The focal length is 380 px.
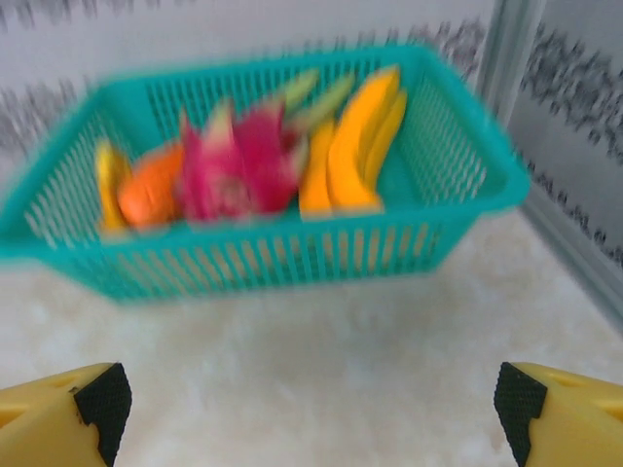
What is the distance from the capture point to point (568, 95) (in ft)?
1.243

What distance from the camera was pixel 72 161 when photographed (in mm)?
323

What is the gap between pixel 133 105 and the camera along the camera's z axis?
40.7 centimetres

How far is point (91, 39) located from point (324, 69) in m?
0.235

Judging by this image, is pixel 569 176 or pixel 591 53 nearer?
pixel 591 53

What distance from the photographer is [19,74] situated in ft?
1.276

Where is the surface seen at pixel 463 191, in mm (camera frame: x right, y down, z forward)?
(114, -35, 286)

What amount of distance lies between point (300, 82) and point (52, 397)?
379 mm

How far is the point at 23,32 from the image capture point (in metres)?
0.365

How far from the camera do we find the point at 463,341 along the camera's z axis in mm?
273

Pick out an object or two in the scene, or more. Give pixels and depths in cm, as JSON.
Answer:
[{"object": "pink dragon fruit", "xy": [238, 165], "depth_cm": 28.9}, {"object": "orange fruit", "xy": [147, 190], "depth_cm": 33.8}]

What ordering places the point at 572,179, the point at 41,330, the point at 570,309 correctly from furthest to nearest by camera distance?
the point at 572,179
the point at 41,330
the point at 570,309

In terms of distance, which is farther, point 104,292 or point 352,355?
point 104,292

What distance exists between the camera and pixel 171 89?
408 mm

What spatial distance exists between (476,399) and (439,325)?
5.6 cm

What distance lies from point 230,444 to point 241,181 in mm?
179

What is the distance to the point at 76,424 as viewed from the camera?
75 millimetres

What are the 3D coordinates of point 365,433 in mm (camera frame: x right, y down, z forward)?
(34, 122, 237)
